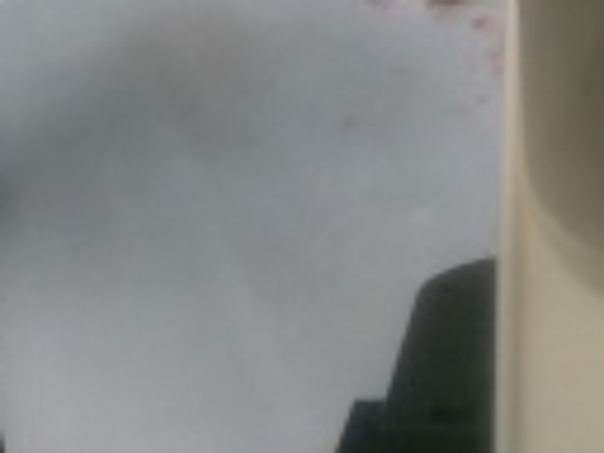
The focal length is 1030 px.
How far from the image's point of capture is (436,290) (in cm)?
10.2

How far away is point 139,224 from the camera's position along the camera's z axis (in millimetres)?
296

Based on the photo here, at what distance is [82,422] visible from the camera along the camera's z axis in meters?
0.250

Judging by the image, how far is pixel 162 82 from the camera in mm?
343

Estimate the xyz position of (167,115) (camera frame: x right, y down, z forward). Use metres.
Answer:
(-0.037, -0.032, 0.329)

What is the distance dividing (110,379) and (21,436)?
0.023m

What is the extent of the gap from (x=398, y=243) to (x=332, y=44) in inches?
3.74

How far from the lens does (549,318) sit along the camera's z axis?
0.084 m

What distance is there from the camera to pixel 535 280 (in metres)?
0.087

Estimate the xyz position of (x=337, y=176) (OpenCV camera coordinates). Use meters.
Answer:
(0.011, -0.013, 0.281)

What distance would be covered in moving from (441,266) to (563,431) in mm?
166

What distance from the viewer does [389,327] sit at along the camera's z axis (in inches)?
9.25

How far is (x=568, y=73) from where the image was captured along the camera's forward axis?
69 millimetres

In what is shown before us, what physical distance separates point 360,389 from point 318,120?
101 millimetres

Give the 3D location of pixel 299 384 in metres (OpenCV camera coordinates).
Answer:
(0.000, 0.035, 0.233)

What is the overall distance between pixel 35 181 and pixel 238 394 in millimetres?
120

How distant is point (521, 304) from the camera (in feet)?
0.280
